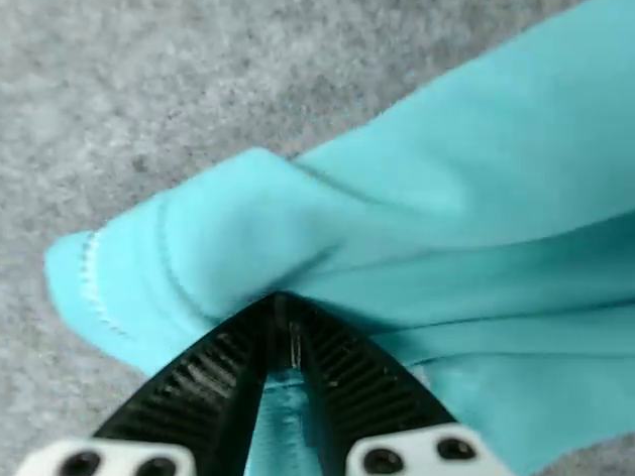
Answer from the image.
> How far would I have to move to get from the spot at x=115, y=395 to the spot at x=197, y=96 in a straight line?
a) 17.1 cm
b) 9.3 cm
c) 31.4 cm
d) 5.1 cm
b)
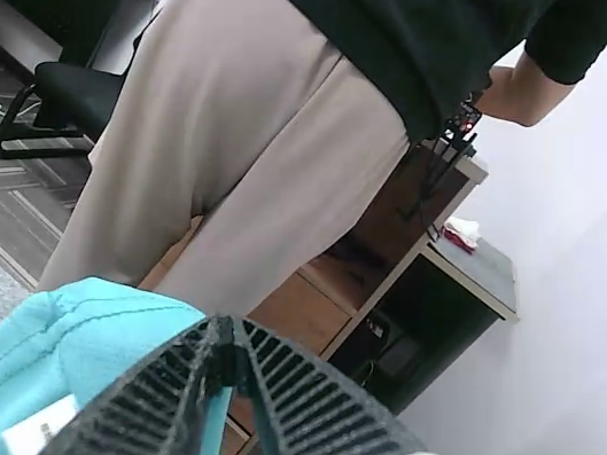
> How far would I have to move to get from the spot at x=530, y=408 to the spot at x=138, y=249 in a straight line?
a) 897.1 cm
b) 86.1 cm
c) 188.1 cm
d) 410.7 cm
b)
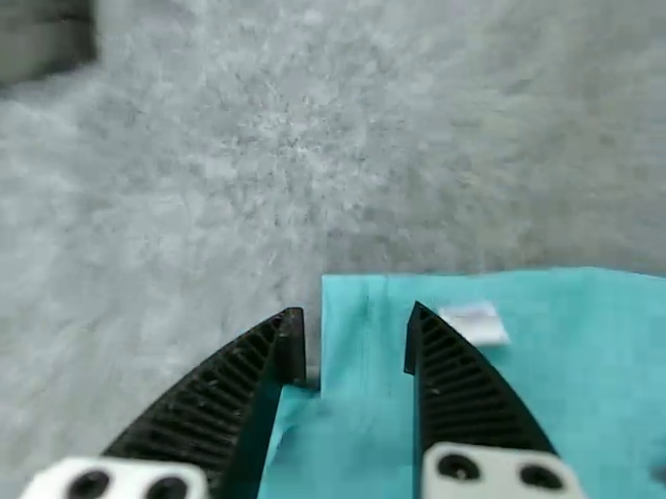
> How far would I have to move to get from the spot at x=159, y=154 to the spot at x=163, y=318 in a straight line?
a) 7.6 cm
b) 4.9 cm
b)
